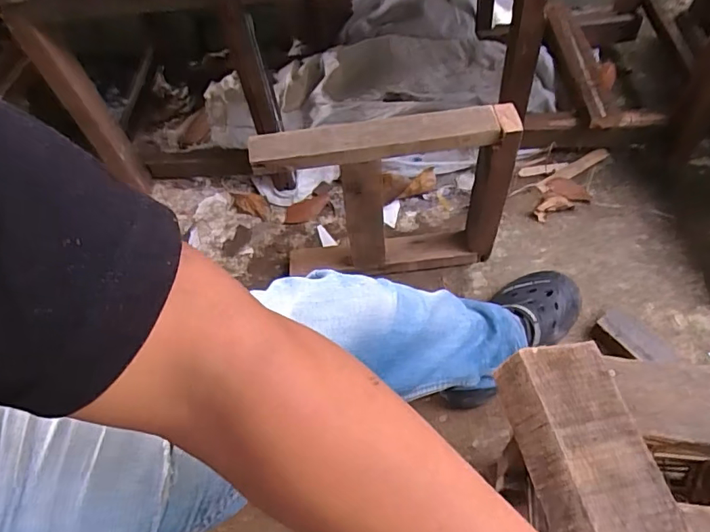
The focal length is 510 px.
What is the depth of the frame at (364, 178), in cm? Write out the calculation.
Endpoints: (249, 158), (522, 123)
Actual size ~ 44.1 cm
Size in pixels = sqrt((522 - 249)**2 + (158 - 123)**2) = 275 px
Depth = focal length * actual size / size in pixels = 510 * 44.1 / 275 = 81.8 cm
